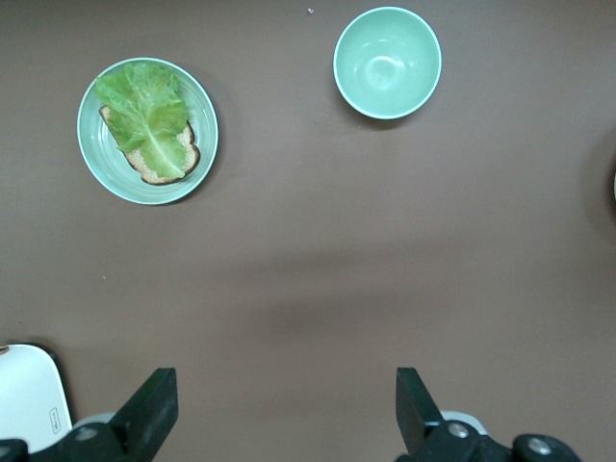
At what distance from the camera does the point at (334, 208) appear? In meters, please. About 0.544 m.
Say the depth of the point at (370, 449). In meters, please. About 0.593 m.
Camera distance of the point at (368, 207)? In meters, please. About 0.542 m.
Work out how far the point at (395, 179) is from the camera's viewpoint. In meters, please. About 0.534 m.
Please give distance of the point at (395, 179) from the point at (370, 449). In meters, please. About 0.427 m.
